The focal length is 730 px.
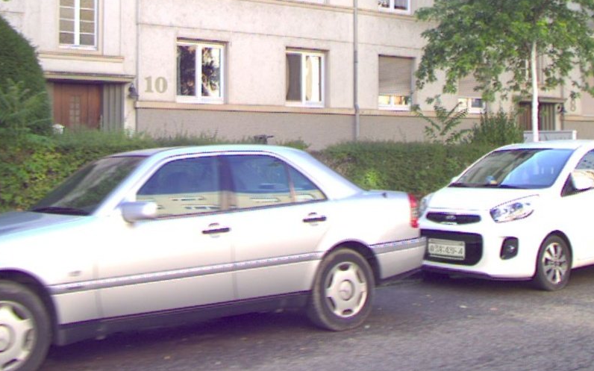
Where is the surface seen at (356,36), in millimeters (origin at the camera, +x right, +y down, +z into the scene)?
(1828, -4486, 22968)

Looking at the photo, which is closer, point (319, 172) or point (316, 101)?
point (319, 172)

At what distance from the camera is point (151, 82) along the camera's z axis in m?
18.9

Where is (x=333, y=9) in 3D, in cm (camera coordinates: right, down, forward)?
(110, -518, 2234)

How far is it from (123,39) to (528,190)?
13.3 meters

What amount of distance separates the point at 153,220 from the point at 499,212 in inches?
156

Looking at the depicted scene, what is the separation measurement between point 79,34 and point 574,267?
1667 centimetres

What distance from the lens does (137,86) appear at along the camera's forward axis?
1869 centimetres

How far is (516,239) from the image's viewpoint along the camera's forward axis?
749 centimetres

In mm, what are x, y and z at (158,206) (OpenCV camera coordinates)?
(-943, 136, 4952)

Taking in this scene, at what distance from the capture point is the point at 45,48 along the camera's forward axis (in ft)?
56.9

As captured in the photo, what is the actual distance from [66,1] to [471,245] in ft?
59.1

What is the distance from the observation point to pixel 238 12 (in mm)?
20351

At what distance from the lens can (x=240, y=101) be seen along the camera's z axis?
20.6m

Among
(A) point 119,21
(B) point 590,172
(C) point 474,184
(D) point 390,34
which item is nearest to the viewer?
(C) point 474,184

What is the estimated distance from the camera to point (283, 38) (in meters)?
21.6

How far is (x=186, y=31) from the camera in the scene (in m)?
19.7

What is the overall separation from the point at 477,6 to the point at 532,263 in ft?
27.2

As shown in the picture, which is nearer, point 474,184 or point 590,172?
point 474,184

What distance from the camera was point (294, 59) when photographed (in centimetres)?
2484

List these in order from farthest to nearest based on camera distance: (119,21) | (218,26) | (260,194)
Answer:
(218,26), (119,21), (260,194)

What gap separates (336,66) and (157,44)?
6.07 meters
